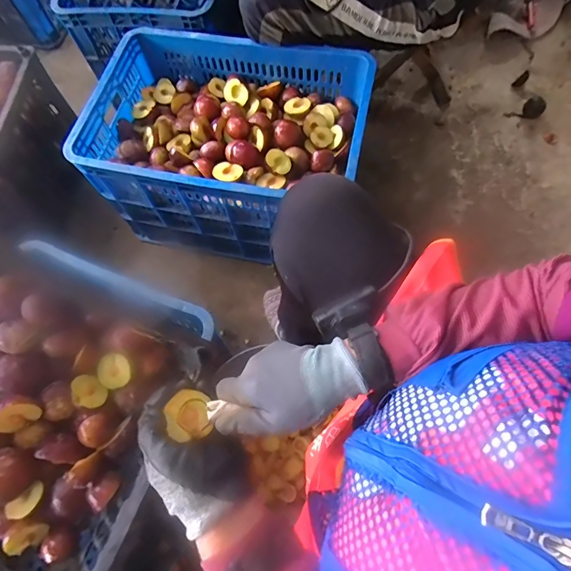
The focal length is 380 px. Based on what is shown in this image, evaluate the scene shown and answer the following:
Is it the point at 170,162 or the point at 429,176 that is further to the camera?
the point at 429,176

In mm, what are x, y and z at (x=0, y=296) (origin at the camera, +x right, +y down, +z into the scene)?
(-387, 15, 518)

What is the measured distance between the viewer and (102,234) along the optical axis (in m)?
1.02

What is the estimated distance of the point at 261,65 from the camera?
2.735 ft

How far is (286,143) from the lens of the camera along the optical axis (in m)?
0.79

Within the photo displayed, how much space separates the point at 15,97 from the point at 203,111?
40.8cm

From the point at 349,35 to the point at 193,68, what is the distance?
1.163ft

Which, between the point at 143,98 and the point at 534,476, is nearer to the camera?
the point at 534,476

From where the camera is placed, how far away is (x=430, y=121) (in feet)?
3.55

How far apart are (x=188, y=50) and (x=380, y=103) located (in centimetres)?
52.3

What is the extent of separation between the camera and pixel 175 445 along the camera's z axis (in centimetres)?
32.8

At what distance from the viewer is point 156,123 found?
2.738 feet

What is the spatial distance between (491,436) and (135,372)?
0.46 meters

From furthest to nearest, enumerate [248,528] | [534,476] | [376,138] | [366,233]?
1. [376,138]
2. [366,233]
3. [248,528]
4. [534,476]

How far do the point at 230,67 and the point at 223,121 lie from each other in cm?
14.3

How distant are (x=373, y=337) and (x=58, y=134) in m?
0.97

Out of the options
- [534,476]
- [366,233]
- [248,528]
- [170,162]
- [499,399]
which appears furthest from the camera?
[170,162]

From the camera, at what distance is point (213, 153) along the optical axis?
794mm

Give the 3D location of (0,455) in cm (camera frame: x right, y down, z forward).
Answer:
(-36.9, 22.0, 49.3)

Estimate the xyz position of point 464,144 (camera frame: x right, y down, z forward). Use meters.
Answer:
(0.492, -0.387, 1.048)

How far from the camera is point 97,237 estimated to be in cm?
101.5

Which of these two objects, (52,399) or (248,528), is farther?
(52,399)

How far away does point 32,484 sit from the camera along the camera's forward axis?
0.51 m
